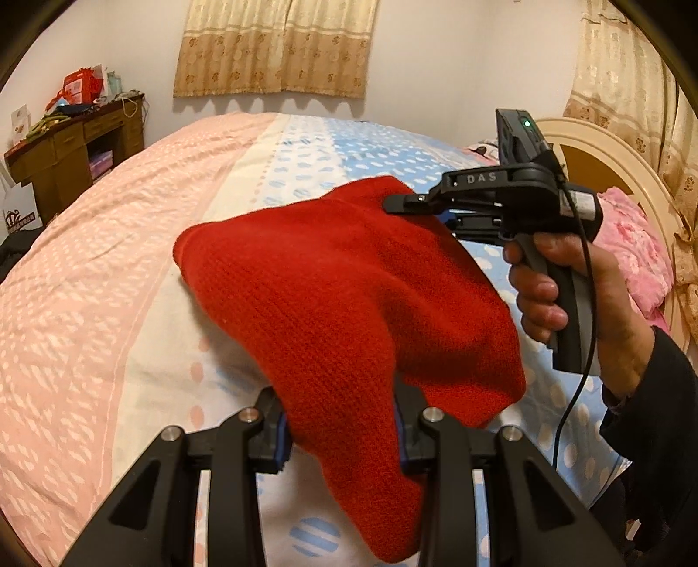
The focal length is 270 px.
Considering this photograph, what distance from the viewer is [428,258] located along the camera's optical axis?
16.9 cm

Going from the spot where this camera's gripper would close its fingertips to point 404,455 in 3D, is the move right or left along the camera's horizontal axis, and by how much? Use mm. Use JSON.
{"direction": "right", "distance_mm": 19}

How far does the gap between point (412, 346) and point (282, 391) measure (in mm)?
75

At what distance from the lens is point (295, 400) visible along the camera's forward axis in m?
0.082

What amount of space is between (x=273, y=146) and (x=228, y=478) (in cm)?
64.6

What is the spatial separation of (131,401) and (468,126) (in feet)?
7.954

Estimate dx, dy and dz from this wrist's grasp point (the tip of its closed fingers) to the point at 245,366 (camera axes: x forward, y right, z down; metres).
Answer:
(0.031, -0.062, 0.010)

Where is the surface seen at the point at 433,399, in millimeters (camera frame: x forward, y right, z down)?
(139, 53, 58)

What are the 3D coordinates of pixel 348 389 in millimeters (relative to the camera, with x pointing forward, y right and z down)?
(82, 3, 29)

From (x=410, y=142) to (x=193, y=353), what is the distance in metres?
1.040

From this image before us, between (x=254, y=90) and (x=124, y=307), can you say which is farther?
(x=254, y=90)

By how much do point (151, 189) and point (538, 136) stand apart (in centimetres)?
46.4

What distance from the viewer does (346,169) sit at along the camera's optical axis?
0.481 m

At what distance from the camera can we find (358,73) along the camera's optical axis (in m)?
1.395

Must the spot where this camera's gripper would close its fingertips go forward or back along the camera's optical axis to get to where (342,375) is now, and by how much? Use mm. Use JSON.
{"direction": "back", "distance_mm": 48}

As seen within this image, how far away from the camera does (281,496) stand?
0.111 meters

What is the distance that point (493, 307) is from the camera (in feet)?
0.513

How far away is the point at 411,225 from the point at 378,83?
202.8cm

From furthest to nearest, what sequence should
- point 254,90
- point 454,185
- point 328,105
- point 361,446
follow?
1. point 328,105
2. point 254,90
3. point 454,185
4. point 361,446

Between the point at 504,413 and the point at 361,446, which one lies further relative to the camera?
the point at 504,413

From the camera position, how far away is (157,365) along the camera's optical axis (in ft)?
0.481

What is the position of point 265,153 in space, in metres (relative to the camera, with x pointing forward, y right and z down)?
(0.493, -0.160, -0.307)

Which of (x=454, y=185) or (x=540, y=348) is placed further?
(x=540, y=348)

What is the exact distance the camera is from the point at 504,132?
5.76 inches

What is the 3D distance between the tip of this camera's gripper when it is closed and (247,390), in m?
0.065

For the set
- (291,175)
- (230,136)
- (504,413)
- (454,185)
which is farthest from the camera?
(230,136)

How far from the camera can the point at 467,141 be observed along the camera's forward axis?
5.587 ft
